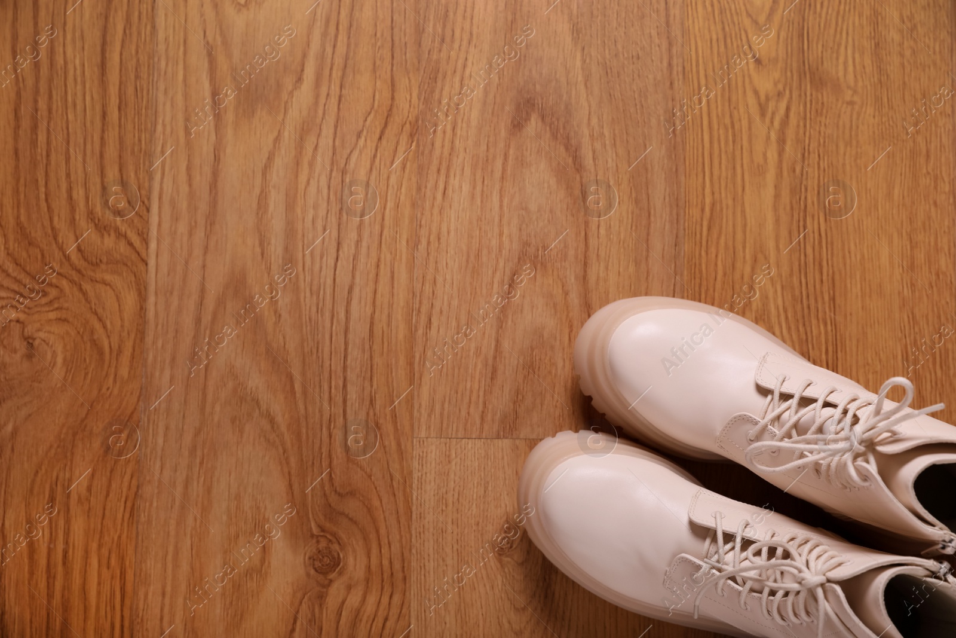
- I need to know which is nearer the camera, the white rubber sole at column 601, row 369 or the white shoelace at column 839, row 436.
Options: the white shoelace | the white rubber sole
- the white shoelace
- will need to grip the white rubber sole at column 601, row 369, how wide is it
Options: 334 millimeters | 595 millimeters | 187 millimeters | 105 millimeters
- 105 millimeters
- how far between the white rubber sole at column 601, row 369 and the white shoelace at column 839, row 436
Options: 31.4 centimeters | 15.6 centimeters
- 15.6 centimeters
